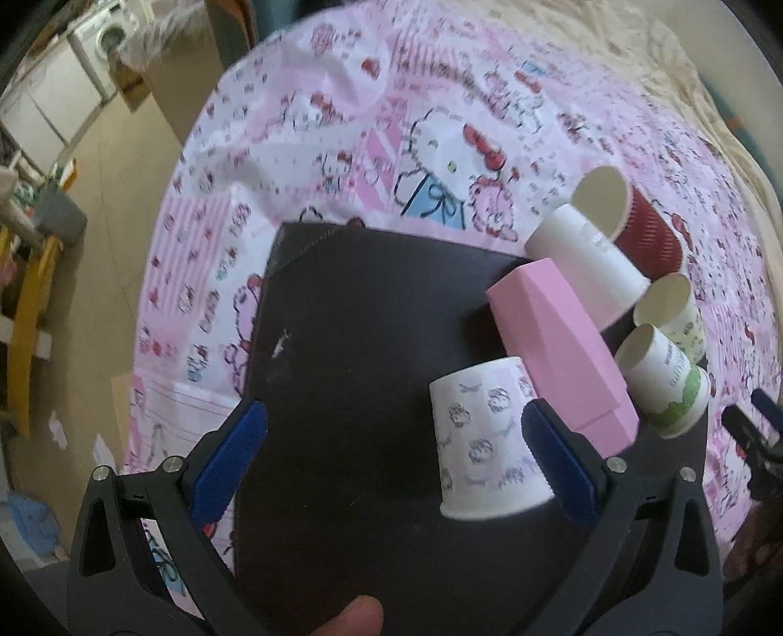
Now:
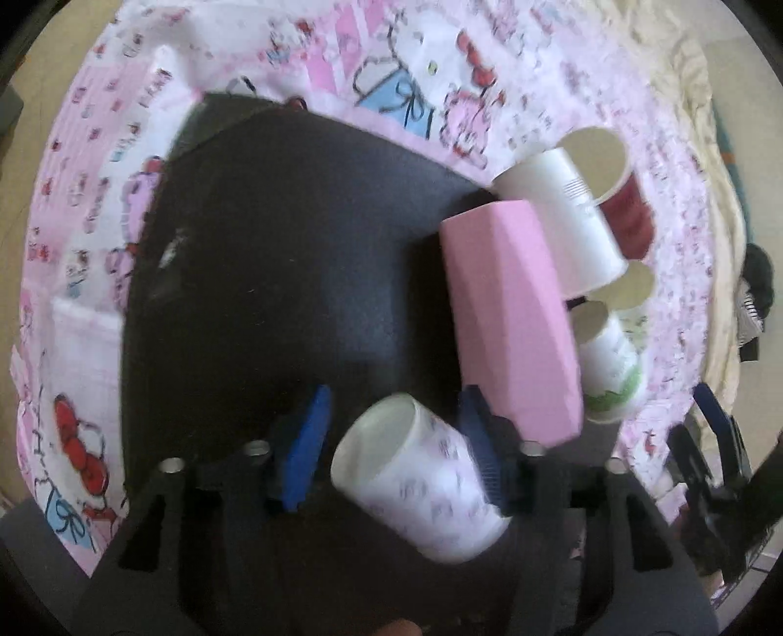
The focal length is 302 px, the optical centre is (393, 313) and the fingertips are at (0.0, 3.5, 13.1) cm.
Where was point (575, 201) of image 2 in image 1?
[590, 242]
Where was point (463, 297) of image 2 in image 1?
[515, 349]
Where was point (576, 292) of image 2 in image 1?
[609, 321]
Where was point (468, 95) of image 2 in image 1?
[487, 182]
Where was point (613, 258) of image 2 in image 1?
[635, 281]
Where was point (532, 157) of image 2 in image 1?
[548, 217]
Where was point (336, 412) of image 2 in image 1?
[431, 456]
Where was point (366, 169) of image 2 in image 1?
[422, 265]
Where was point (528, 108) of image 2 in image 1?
[541, 172]
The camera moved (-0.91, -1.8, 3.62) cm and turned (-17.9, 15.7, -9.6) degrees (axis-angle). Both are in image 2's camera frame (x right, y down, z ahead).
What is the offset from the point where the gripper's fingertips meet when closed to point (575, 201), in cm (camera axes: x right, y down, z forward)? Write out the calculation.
In image 1: (590, 242)
Lens distortion: too large to triangulate
Depth by eye ≈ 13.6 cm
Right of the camera ≈ 10.0 cm
Down from the camera ≈ -6.2 cm
Offset = (right, down, depth) - fingertips = (10.0, -6.2, 13.6) - (0.0, 3.5, 13.1) = (10.0, -9.7, 0.5) cm
Would closing now pinch that exact spot? no
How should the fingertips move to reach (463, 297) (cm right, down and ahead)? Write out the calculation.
In image 1: (515, 349)
Lens distortion: too large to triangulate
Depth by eye ≈ 13.9 cm
Right of the camera = (x - centre x) * depth / focal length = (463 - 393) * 13.9 / 302 = 3.2 cm
Down from the camera = (y - centre y) * depth / focal length = (297 - 313) * 13.9 / 302 = -0.7 cm
Offset = (right, down, depth) - fingertips = (3.2, -0.7, 13.9) - (0.0, 3.5, 13.1) = (3.2, -4.2, 0.8) cm
Would closing now pinch that exact spot? no
